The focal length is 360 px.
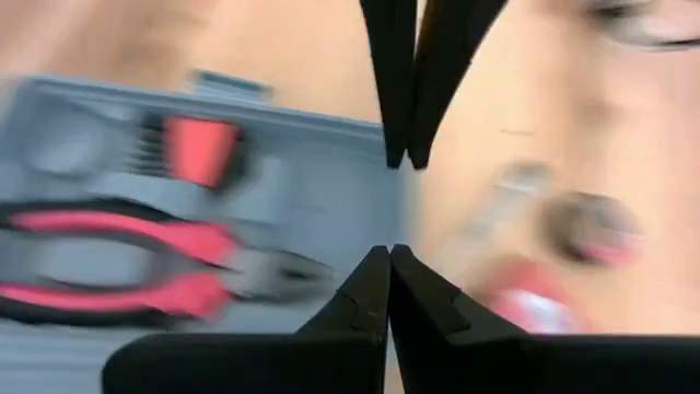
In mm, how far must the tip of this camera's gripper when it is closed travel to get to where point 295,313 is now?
73

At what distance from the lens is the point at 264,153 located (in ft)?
0.63

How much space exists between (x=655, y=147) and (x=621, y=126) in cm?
2.9

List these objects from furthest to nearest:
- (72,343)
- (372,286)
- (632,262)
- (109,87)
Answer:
(632,262) → (109,87) → (72,343) → (372,286)

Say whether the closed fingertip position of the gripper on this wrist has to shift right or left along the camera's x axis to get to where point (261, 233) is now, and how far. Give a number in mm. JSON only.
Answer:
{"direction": "left", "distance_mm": 55}

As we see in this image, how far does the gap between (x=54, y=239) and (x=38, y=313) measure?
33mm

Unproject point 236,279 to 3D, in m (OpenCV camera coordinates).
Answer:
(-0.052, 0.037, 0.162)

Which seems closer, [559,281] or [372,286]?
[372,286]

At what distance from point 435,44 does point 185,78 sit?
0.579 feet

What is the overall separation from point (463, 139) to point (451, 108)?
0.02m

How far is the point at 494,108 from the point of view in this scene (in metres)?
0.24

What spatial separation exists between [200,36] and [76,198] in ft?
0.41

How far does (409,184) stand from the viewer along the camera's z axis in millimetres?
214

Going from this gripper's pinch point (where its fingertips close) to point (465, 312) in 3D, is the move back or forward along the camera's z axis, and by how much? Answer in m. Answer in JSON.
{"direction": "back", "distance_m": 0.044}

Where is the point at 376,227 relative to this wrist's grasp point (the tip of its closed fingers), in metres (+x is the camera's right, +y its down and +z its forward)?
(0.003, -0.003, 0.085)

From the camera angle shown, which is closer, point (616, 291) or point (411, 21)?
point (411, 21)

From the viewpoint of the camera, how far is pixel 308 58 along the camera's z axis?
23.1 centimetres

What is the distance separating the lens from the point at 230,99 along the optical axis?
0.19m

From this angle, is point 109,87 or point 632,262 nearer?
point 109,87

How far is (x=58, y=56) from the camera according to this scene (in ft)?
0.67

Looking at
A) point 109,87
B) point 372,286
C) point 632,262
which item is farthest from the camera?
point 632,262

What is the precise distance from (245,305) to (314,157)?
8.7 centimetres

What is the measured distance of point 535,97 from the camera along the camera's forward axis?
0.25 meters

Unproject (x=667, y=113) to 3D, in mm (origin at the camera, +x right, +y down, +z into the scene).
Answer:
(244, -66, 271)

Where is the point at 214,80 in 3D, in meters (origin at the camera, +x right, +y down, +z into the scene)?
(-0.074, -0.064, 0.192)

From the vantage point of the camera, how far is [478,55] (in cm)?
25.7

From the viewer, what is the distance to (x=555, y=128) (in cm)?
24.7
